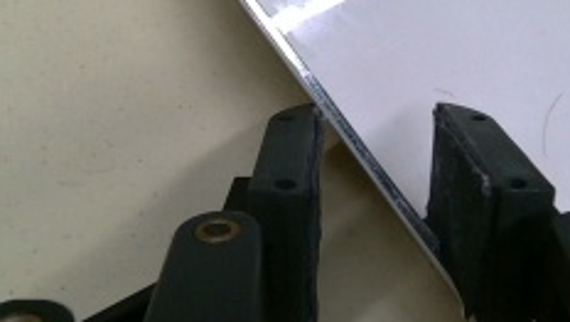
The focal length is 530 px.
What's the depth of the spot at pixel [52, 84] in this frame in inches?
Answer:
4.3 in
Which lies at the greater depth: the spot at pixel [126, 293] or the spot at pixel [551, 239]?
Answer:
the spot at pixel [126, 293]
Distance between the spot at pixel [126, 293] and the spot at pixel [522, 82] please
In inches, please.
Answer:
3.9 in
How far does the camera sit from the spot at pixel [522, 82] in inches?
Answer:
4.9 in
Can you tell if the spot at pixel [350, 50] is closer to the camera than the spot at pixel [89, 195]? (yes/no)
Answer:
no
Between the spot at pixel [404, 28] and the spot at pixel [52, 84], what's the distance in inches?
Answer:
3.1 in
how far away is the spot at pixel [404, 28] from the camera in this shot
In inches, please.
Answer:
5.0 in
